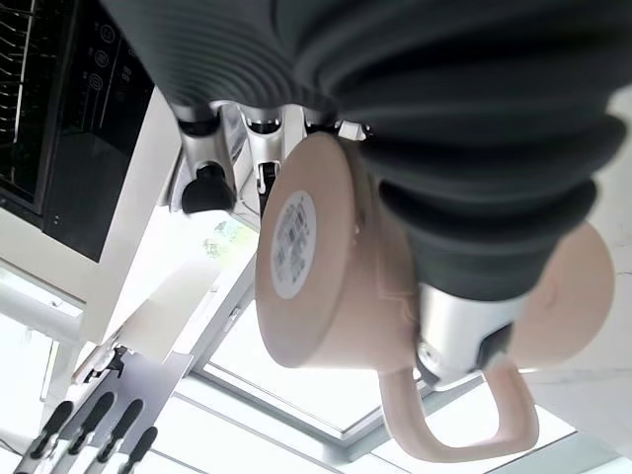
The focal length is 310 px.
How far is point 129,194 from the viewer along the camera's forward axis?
0.33m

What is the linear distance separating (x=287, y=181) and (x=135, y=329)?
2.772 ft

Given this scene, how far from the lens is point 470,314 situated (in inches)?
2.58

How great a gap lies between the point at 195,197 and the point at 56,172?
380 millimetres

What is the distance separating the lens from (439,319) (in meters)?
0.07

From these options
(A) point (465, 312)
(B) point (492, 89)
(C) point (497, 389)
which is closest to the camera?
(B) point (492, 89)

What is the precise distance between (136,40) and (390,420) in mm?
118

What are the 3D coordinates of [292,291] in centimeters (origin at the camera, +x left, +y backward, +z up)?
(0.9, -9.5, -1.1)

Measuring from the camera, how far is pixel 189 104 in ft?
0.30

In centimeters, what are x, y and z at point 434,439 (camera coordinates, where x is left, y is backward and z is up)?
(-3.5, -9.3, -5.6)

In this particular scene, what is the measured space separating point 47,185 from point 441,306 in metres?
0.49

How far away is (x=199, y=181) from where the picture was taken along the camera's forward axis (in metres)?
0.12

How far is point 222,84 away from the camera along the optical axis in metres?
0.08

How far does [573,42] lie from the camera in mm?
35

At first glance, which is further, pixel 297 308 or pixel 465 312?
pixel 297 308

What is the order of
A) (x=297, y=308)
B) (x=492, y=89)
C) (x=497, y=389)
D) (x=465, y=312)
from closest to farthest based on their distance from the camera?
(x=492, y=89)
(x=465, y=312)
(x=297, y=308)
(x=497, y=389)

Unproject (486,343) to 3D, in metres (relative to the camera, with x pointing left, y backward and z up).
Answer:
(-0.039, -0.071, -0.020)

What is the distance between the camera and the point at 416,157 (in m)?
0.05

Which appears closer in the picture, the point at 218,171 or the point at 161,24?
the point at 161,24

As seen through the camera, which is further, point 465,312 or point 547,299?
point 547,299

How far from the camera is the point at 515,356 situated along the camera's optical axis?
0.353 feet

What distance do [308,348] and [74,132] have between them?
40.7 centimetres

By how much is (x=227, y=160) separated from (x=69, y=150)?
0.35 metres
